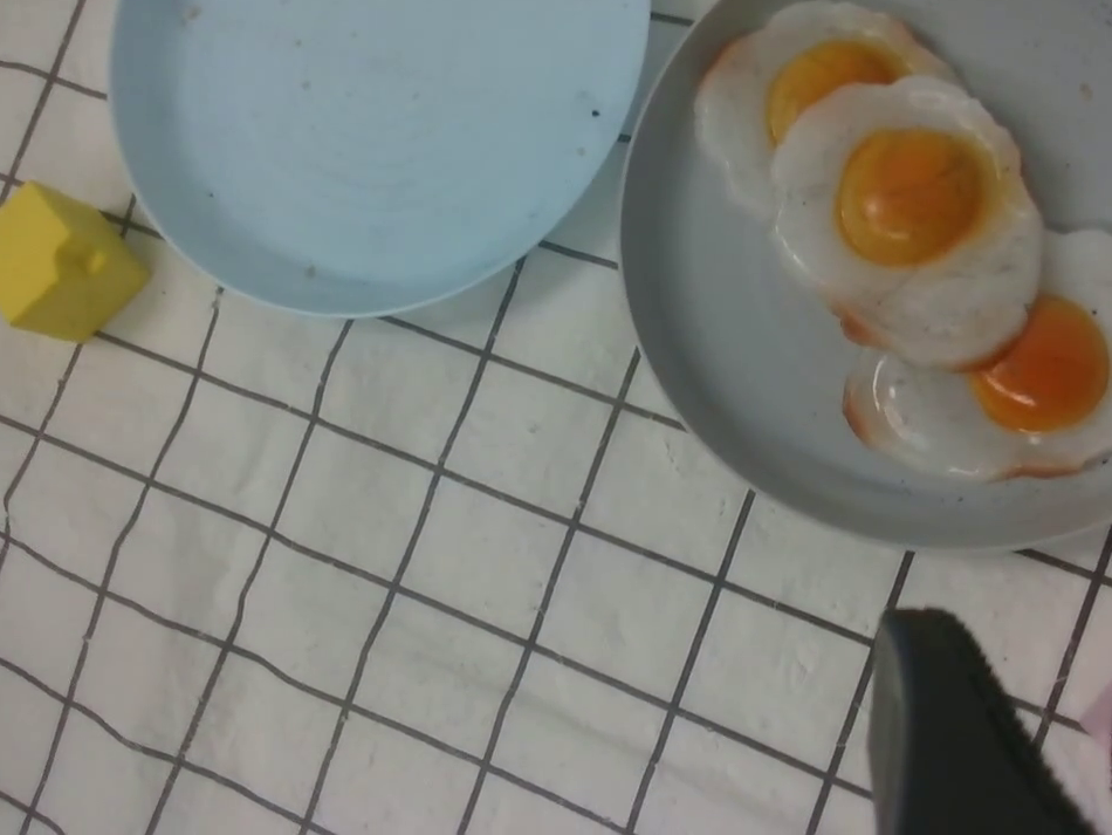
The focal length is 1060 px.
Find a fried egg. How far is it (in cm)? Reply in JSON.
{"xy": [1027, 417], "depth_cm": 29.4}
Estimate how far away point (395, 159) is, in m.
0.354
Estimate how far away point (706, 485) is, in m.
0.320
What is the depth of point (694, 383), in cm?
31.9
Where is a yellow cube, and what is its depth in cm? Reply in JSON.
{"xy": [54, 265], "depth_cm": 34.0}
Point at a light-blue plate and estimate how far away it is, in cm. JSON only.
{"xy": [365, 134], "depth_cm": 35.7}
